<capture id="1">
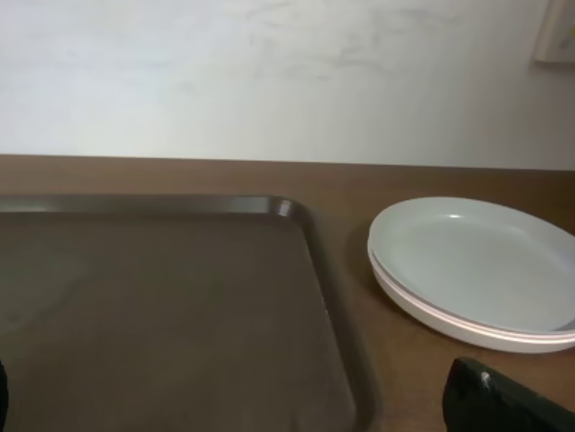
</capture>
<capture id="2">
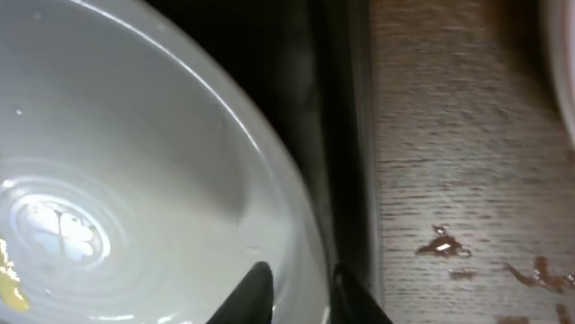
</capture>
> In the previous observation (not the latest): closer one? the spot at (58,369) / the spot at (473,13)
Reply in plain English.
The spot at (58,369), by the look of it.
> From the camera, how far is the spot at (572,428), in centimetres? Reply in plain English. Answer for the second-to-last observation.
Around 7.1cm.
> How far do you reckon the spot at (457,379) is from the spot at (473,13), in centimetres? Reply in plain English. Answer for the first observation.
Best guess: 56.7cm.
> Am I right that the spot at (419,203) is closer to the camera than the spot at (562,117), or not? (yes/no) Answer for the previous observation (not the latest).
yes
